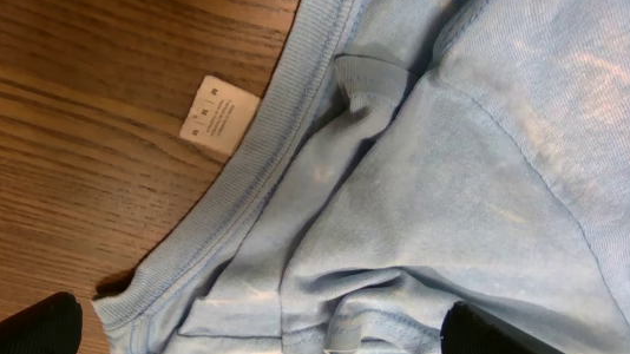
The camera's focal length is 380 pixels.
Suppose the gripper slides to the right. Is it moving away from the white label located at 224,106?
yes

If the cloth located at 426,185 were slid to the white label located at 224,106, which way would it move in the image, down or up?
up

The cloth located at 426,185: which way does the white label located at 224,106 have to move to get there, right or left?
right

